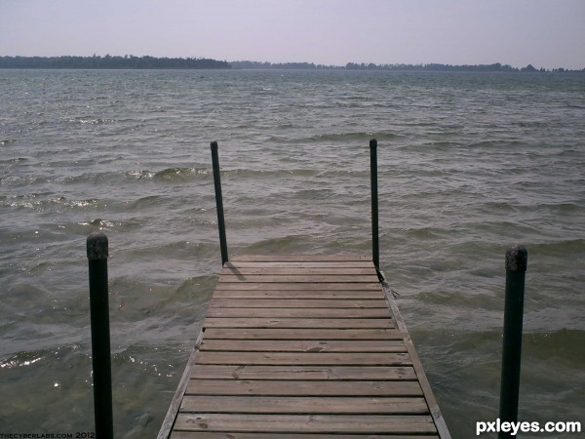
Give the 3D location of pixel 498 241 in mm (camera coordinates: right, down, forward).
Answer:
(3885, 413, 11344)

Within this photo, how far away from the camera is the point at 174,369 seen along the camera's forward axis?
6.69 metres

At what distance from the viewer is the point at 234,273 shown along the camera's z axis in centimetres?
688

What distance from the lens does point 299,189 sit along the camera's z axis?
15.9 meters

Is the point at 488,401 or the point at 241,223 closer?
the point at 488,401

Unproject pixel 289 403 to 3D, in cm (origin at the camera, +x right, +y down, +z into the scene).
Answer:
(-2, 127, 415)

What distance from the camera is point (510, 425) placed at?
361cm

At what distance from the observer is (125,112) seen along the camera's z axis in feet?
128

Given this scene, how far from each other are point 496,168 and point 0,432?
16.8 meters

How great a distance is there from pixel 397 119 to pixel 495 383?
29861mm

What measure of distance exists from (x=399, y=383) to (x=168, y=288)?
5.38 meters

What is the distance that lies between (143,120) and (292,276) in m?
29.0

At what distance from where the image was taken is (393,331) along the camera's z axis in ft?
17.2

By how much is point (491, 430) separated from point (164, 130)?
2579cm

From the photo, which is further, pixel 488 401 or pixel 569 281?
pixel 569 281

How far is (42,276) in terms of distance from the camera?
9.34 m

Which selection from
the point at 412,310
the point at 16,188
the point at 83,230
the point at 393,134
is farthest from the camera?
the point at 393,134

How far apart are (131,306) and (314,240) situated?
4138 mm

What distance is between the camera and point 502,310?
813 centimetres

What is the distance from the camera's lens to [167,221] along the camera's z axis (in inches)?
503

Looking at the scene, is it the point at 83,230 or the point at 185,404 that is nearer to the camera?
the point at 185,404

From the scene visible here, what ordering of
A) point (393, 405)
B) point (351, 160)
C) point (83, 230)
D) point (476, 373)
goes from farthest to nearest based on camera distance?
point (351, 160) > point (83, 230) > point (476, 373) > point (393, 405)

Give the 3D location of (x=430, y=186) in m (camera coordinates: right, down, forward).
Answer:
(3.70, -0.88, 16.14)
